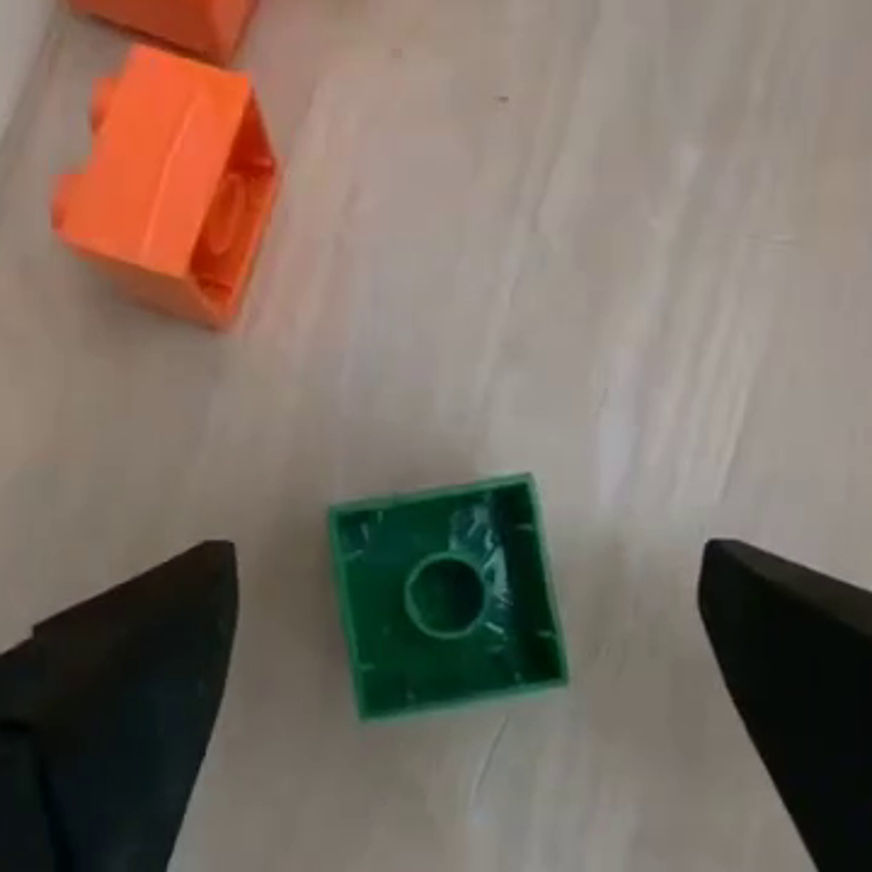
If your gaze crosses the photo side to side and lands on the small green block near x=444, y=597 later than the orange block near x=173, y=185, which edge is it heading toward, right or left?
Right

To back away from the orange block near x=173, y=185, should the gripper move toward the right or left side of the image?
Right

If the photo were a map with north at the top, would the orange block near x=173, y=185 be north of the small green block near x=444, y=597?
Yes

